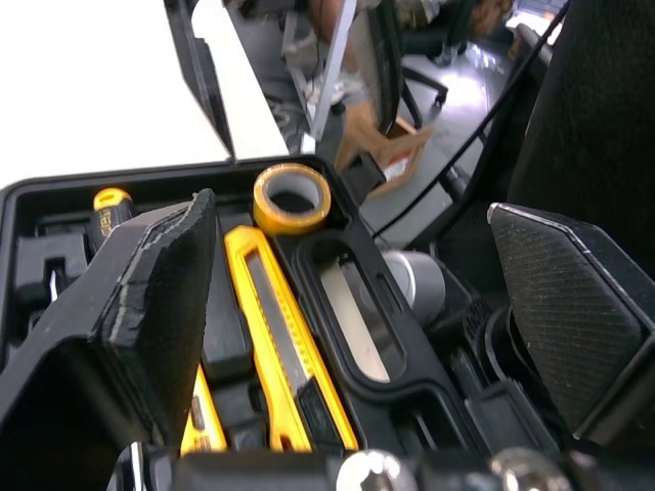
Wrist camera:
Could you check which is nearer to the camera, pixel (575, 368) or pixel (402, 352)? pixel (575, 368)
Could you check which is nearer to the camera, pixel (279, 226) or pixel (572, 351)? pixel (572, 351)
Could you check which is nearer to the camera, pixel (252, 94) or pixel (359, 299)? pixel (359, 299)
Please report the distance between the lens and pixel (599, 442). 6.7 cm
